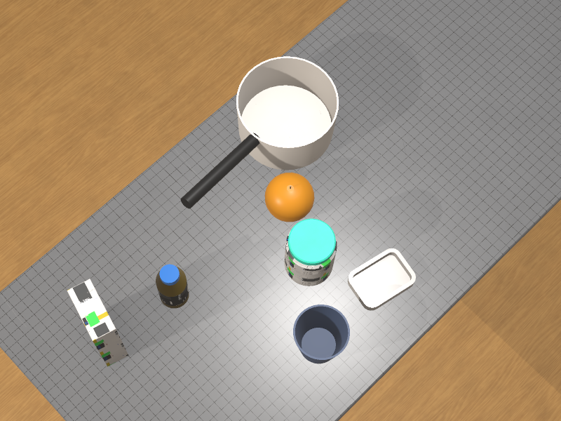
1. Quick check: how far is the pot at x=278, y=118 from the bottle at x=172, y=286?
The pot at x=278, y=118 and the bottle at x=172, y=286 are 1.3 ft apart.
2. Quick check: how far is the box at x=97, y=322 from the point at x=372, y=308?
The box at x=97, y=322 and the point at x=372, y=308 are 1.5 ft apart.
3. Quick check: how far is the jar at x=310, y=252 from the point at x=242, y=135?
The jar at x=310, y=252 and the point at x=242, y=135 are 0.9 ft apart.
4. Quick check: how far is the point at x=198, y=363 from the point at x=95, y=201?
The point at x=198, y=363 and the point at x=95, y=201 are 3.2 ft apart.
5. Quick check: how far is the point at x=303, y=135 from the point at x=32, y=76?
The point at x=303, y=135 and the point at x=32, y=76 are 3.7 ft apart.
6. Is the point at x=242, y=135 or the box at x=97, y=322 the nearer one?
In the comparison between the point at x=242, y=135 and the box at x=97, y=322, the closer to the camera is the box at x=97, y=322.
